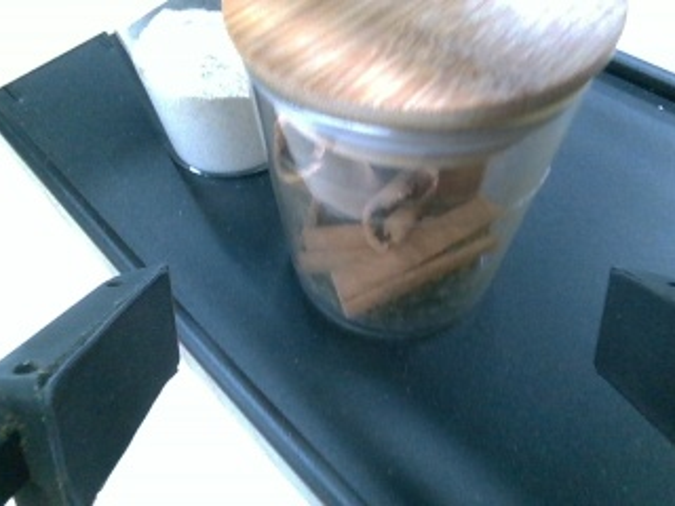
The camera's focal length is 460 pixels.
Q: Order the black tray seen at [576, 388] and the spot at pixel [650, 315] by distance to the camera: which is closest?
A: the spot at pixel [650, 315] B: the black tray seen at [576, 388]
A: A: the spot at pixel [650, 315]
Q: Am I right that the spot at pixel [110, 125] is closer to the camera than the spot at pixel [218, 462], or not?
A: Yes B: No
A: B: No
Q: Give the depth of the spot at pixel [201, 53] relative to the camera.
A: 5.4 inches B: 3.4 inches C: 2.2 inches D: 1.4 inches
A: A: 5.4 inches
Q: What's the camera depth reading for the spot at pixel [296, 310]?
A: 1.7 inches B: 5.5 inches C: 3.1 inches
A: B: 5.5 inches
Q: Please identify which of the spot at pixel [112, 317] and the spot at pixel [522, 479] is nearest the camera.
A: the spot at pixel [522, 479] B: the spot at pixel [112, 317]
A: B: the spot at pixel [112, 317]
